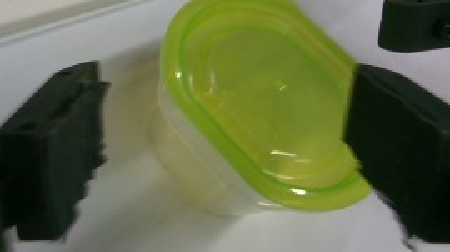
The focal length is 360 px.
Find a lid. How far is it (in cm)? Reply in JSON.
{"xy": [259, 72], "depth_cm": 15.7}
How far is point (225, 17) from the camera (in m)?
0.164
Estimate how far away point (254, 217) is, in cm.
17.8
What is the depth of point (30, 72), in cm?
17.7
